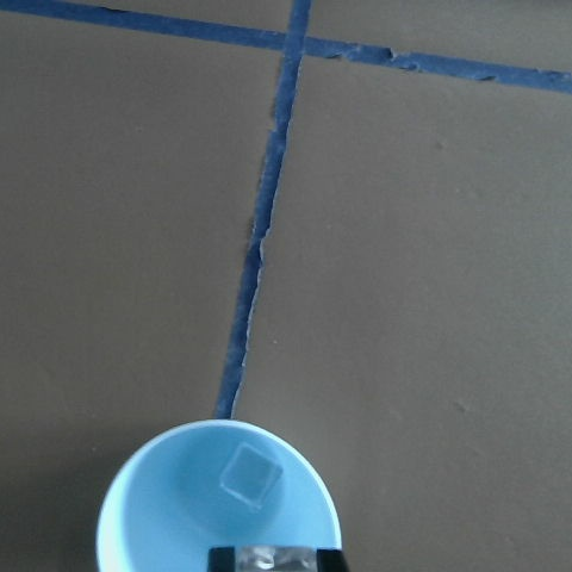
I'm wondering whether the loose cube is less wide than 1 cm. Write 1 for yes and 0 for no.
0
